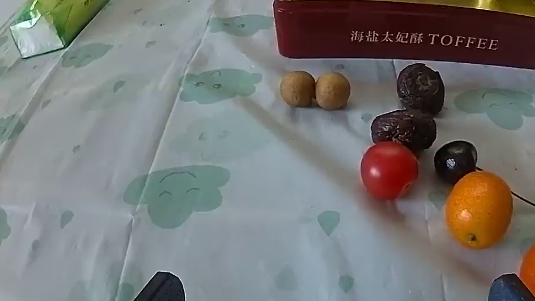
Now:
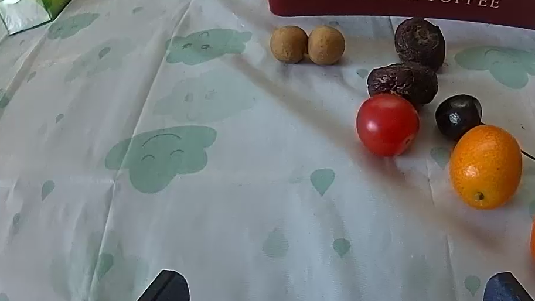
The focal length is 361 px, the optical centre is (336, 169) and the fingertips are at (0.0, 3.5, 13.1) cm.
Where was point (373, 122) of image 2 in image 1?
[375, 169]
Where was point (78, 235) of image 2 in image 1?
[98, 265]
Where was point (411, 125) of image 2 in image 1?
[410, 172]
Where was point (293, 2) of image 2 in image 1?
[301, 44]
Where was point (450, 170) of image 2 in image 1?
[446, 213]
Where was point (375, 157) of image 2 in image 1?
[377, 201]
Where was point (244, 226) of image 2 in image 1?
[257, 262]
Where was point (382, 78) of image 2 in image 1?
[385, 126]
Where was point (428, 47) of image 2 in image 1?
[428, 93]
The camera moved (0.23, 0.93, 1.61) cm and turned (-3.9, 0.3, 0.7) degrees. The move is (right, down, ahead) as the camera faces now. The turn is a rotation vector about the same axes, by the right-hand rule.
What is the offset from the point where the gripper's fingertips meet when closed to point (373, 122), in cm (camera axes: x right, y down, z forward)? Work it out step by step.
Match in image 1: (375, 169)
Lens distortion: small
With the camera's turn undone = (375, 169) rotated by (3.9, -0.3, -0.7) degrees = (373, 144)
Parallax in y = 144 - 122 = 22 px
Pixels from centre = 144 - 169 = -25 px
Depth = (focal length * move down - pixels from centre * move ahead) / parallax = (361 * 0.93 - (-25) * 1.61) / 22 = (335.73 - (-40.25)) / 22 = 375.98 / 22 = 17.1 cm
Right of the camera = (x - centre x) * depth / focal length = (373 - 336) * 17.1 / 361 = 1.8 cm
Down from the camera = (y - centre y) * depth / focal length = (122 - 169) * 17.1 / 361 = -2.2 cm
Offset = (right, down, depth) - fingertips = (1.8, -2.2, 17.1) - (0.0, 3.5, 13.1) = (1.8, -5.7, 4.0) cm
Would the fingertips close on that exact spot? no
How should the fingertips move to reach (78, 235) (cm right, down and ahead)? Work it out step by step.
Match in image 1: (98, 265)
Lens distortion: too large to triangulate
Estimated depth: about 15.6 cm
Right of the camera: about -13.9 cm
Down from the camera: about 3.6 cm
Offset = (right, down, depth) - fingertips = (-13.9, 3.6, 15.6) - (0.0, 3.5, 13.1) = (-13.9, 0.1, 2.5) cm
Would the fingertips close on that exact spot? no
